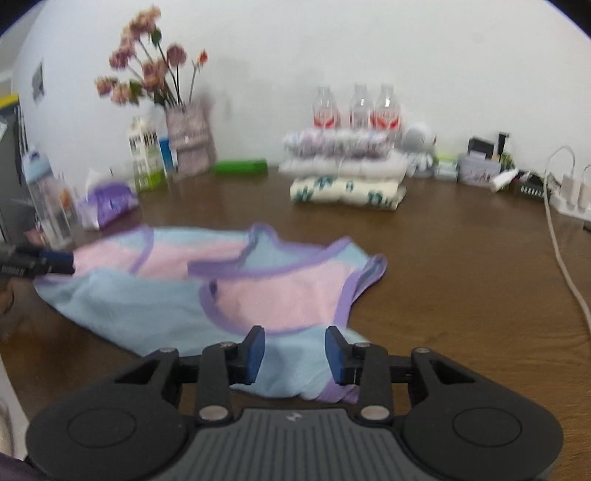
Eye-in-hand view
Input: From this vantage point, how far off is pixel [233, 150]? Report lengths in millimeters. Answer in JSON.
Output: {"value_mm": 826}
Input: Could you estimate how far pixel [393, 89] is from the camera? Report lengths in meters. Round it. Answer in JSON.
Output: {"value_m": 0.54}
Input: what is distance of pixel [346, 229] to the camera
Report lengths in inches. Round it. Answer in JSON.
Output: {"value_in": 14}
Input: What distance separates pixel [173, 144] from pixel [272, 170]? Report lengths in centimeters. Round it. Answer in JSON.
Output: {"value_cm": 35}
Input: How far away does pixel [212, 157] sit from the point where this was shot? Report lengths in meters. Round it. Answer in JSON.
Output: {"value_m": 0.86}
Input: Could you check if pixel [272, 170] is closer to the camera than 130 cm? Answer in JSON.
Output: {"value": true}
